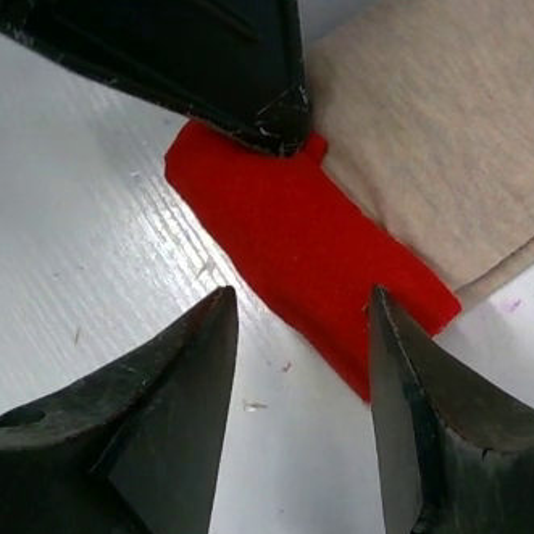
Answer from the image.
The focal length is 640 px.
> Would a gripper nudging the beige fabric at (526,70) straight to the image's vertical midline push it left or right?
Left.
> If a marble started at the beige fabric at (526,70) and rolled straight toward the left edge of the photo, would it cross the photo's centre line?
Yes.
